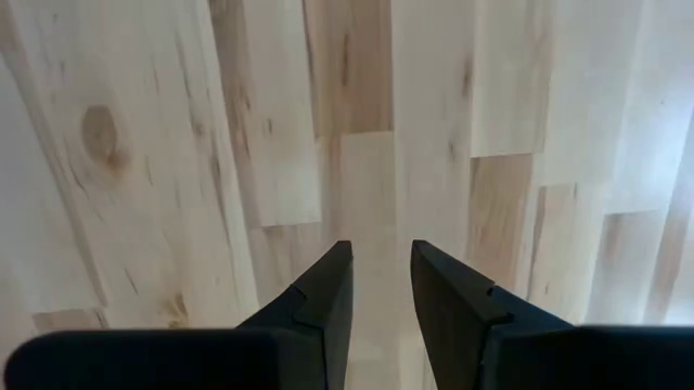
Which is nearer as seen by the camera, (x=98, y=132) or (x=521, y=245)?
(x=98, y=132)

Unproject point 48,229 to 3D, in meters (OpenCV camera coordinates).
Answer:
(-0.168, 0.018, 0.193)

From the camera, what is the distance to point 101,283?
0.675ft

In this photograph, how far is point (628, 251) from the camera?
233 mm

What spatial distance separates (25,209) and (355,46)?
19.6 cm

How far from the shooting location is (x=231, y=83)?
0.179m

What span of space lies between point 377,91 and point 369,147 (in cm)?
3.0

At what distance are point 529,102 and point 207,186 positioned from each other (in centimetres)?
18.4

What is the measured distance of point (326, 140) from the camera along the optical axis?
192 millimetres

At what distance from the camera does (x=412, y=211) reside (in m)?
0.210

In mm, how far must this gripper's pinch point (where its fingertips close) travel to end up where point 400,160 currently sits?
99

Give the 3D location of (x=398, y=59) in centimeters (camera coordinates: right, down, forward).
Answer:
(2.4, -7.1, 18.2)

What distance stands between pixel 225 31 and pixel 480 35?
12.9cm

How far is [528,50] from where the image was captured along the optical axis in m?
0.187

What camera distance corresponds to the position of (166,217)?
19.7 cm

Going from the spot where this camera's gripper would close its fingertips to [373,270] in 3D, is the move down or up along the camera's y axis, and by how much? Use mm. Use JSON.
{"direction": "down", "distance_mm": 28}

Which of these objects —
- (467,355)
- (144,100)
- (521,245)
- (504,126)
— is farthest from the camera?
(521,245)

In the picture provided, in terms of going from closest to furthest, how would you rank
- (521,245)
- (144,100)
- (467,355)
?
(467,355) → (144,100) → (521,245)

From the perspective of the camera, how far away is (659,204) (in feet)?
0.733

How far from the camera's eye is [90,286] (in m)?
0.206

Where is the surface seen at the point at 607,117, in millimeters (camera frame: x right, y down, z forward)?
(147, -45, 202)

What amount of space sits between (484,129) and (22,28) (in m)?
0.233

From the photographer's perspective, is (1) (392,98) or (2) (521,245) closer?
(1) (392,98)

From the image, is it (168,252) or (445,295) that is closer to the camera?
(445,295)

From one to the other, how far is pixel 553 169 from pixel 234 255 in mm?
196

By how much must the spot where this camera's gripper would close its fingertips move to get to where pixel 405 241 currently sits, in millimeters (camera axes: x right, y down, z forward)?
(21, 9, 106)

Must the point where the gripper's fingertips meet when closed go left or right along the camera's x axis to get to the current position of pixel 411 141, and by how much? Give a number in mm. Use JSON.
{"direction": "right", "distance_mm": 22}
